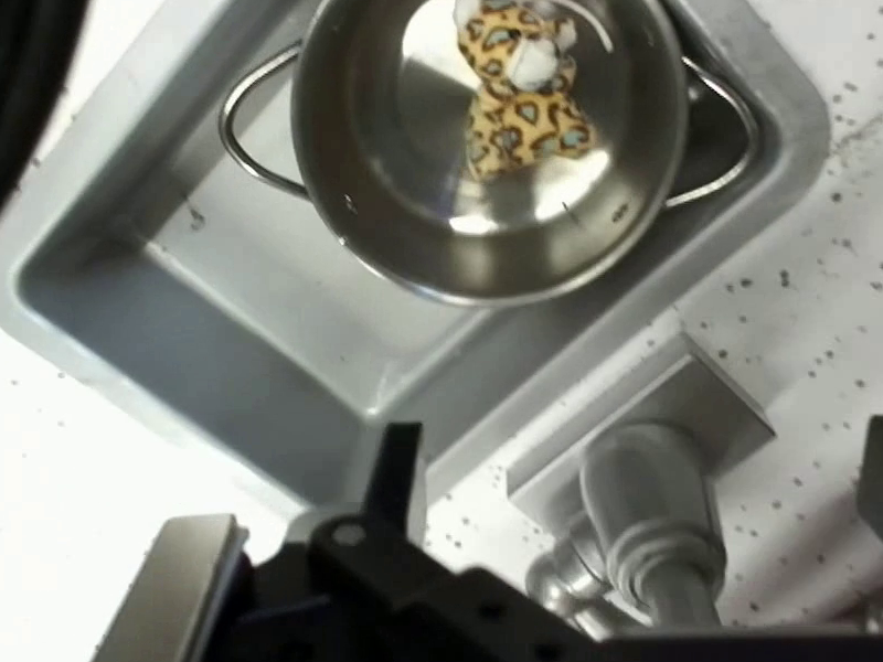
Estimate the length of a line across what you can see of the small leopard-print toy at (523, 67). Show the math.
Physical size ≈ 5.7 cm
Opposite edges: (518, 3), (532, 164)
Size in pixels = sqrt((532 - 518)^2 + (164 - 3)^2) = 162 px
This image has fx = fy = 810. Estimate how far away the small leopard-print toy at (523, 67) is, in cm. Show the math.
Distance = focal length * physical size / size in pixels = 810 * 5.7 / 162 = 28.5 cm
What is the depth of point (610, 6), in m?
0.269
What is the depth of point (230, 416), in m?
0.328
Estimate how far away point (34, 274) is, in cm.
28.0
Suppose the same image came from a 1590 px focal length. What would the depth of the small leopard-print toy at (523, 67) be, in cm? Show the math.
Distance = focal length * physical size / size in pixels = 1590 * 5.7 / 162 = 55.9 cm
